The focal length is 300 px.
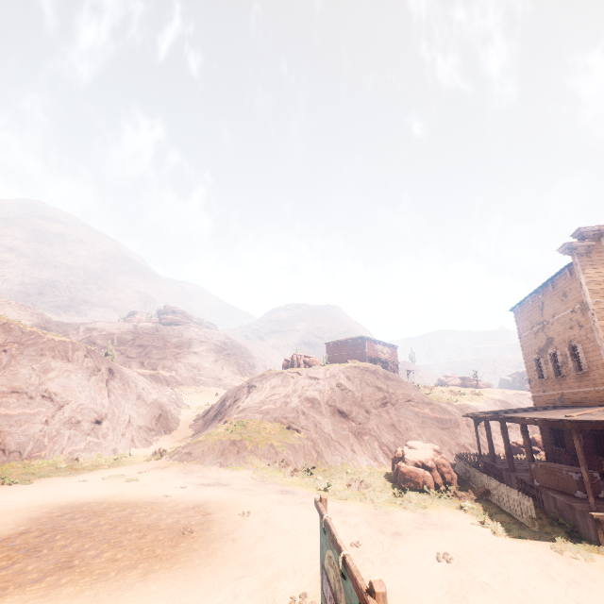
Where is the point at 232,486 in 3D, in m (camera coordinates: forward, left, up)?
(15.62, 3.59, -9.54)

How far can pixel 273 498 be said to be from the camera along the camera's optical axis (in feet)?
44.7

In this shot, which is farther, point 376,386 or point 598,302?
point 376,386

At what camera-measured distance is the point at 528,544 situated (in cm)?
939

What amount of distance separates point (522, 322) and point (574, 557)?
16.2 m

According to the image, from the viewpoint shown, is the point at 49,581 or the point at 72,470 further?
the point at 72,470

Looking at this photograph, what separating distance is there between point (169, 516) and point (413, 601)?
886 centimetres

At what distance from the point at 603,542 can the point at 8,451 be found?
2971 cm

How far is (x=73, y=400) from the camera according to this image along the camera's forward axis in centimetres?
2417

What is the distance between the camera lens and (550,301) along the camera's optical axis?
58.2 ft

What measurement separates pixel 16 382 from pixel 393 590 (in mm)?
28564

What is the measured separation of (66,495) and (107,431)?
12036 millimetres

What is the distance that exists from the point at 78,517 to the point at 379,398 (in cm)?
2192

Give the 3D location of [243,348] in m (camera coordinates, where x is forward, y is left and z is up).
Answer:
(67.50, 12.97, -10.44)

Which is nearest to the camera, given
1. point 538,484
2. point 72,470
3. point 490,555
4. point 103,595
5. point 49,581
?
point 103,595

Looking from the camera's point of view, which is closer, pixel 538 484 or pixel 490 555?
pixel 490 555

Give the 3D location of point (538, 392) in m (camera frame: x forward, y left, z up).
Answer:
(19.81, -15.51, -5.91)

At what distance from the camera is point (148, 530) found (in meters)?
9.94

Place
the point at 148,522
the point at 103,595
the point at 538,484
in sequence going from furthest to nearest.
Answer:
1. the point at 538,484
2. the point at 148,522
3. the point at 103,595

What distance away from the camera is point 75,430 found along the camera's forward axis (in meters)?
22.6

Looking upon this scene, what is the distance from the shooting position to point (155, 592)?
6699mm

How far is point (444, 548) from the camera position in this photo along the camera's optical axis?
29.6 ft

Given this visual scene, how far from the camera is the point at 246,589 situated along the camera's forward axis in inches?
270
